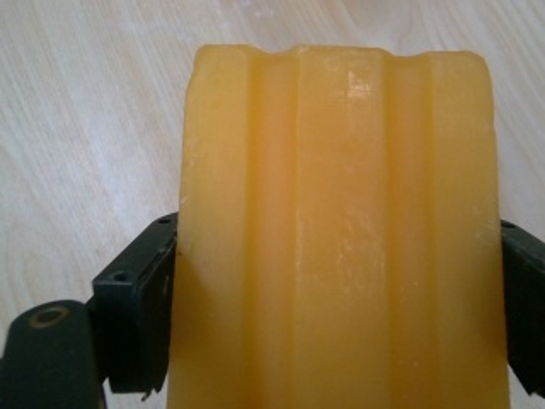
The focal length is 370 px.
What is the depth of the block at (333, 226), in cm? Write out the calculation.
Actual span: about 6.7 cm
Opposite edges: (177, 226), (499, 226)
Apparent span = 499 - 177 = 322 px
Depth = focal length * actual span / apparent span = 370 * 6.7 / 322 = 7.7 cm
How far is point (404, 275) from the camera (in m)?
0.075
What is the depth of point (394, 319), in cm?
7.3
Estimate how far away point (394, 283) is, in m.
0.074
